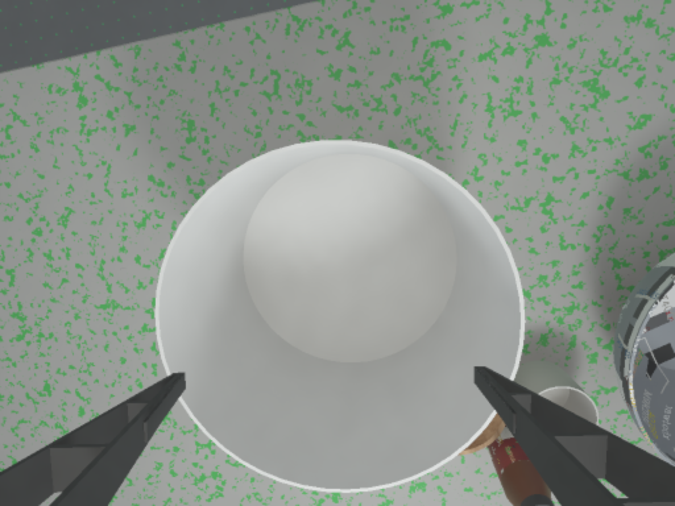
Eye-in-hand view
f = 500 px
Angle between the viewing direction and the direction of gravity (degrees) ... 12 deg
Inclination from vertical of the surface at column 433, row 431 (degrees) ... 2 deg
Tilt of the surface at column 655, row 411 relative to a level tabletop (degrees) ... 59 deg
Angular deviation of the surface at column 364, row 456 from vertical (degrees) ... 2 deg
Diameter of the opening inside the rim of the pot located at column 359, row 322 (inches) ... 9 inches
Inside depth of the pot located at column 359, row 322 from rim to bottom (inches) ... 8 inches
